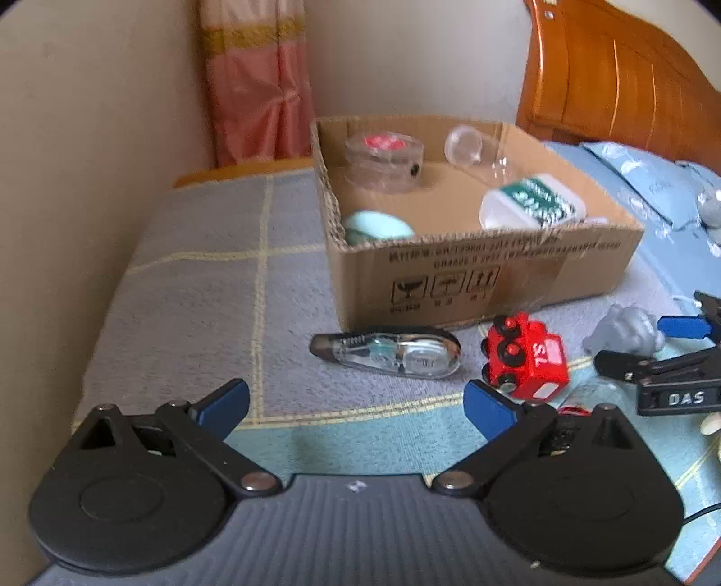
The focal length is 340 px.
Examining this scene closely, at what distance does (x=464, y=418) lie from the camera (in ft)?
0.582

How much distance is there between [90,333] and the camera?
0.257 metres

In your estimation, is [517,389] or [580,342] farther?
[580,342]

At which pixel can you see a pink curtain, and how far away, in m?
(257, 86), 0.568 m

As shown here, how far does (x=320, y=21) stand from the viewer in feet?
2.285

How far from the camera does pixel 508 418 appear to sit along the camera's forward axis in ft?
0.311

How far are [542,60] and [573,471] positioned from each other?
1.076 meters

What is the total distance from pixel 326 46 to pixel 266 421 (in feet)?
3.246

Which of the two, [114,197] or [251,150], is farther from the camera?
[251,150]

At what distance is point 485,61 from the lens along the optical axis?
2.666 ft

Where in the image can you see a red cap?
(572, 413)

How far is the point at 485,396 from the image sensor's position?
0.369 ft

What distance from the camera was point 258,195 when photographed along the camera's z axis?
1.093 feet

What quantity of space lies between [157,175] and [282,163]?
8.25 inches

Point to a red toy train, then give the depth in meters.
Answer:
(525, 356), 0.176 meters

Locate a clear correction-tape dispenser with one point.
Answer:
(388,352)

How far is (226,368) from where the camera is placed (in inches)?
7.71

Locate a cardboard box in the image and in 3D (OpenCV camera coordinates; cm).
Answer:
(496,275), at (8.4, -1.6, 19.0)

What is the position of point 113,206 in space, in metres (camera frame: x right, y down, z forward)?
(-0.284, -0.112, 0.304)

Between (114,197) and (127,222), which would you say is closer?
(114,197)

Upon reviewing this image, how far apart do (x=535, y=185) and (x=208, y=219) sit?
12.02 inches

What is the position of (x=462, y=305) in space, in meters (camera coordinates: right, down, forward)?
(0.066, 0.002, 0.204)
